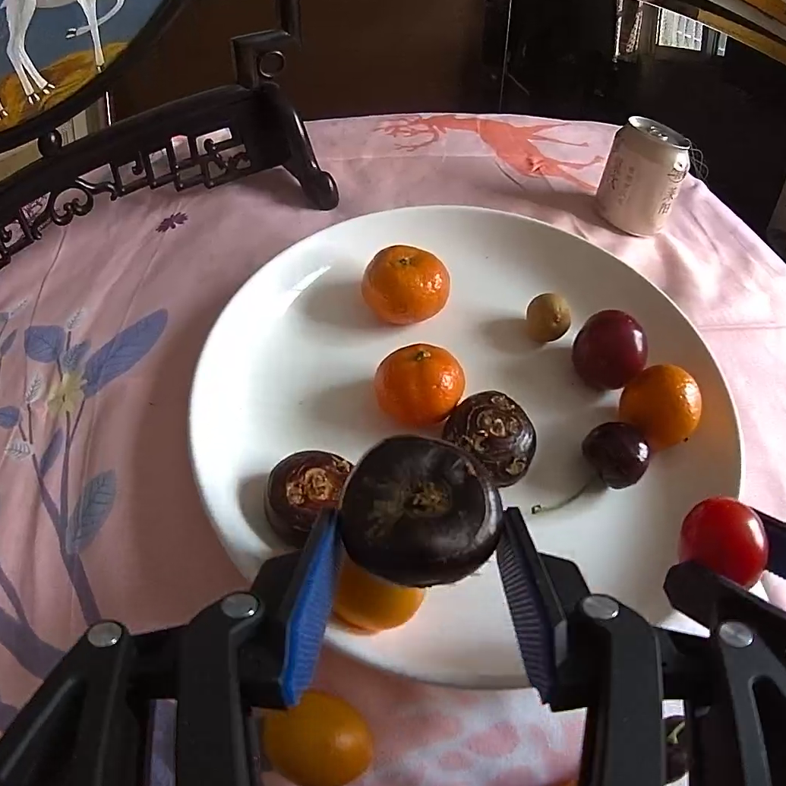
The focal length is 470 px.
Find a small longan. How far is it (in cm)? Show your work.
Position in the image: (547, 316)
Opposite edges: (544, 293), (552, 341)
Size in the image = √((552 − 544)² + (341 − 293)²) = 49 px
True size ≈ 2.6 cm
Depth = focal length × true size / size in the image = 470 × 2.6 / 49 = 24.9 cm
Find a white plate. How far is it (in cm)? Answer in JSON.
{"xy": [265, 342], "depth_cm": 21.8}
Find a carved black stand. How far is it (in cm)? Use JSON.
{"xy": [113, 168], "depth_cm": 26.0}
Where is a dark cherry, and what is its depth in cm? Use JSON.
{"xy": [615, 454], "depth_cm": 18.3}
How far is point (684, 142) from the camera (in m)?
0.283
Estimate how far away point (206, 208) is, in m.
0.319
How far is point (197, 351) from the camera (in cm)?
22.8
